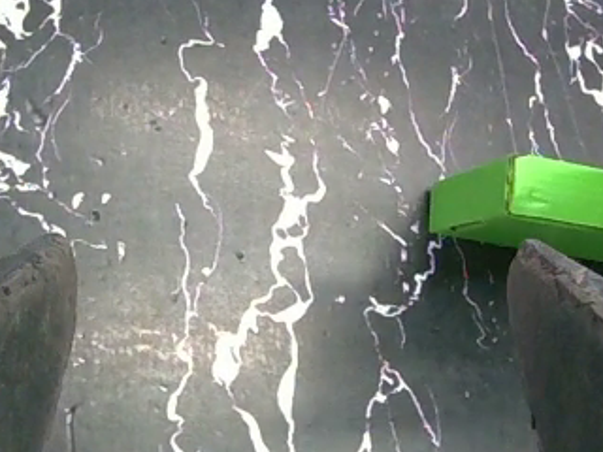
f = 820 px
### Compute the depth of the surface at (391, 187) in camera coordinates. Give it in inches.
around 15.3 inches

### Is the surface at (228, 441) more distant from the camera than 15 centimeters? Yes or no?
yes

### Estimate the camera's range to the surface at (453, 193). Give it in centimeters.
around 36.5 centimeters

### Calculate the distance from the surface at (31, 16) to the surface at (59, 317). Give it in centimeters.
around 26.5 centimeters

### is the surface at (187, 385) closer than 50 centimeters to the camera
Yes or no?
yes

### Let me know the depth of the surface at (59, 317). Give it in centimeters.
around 13.8 centimeters

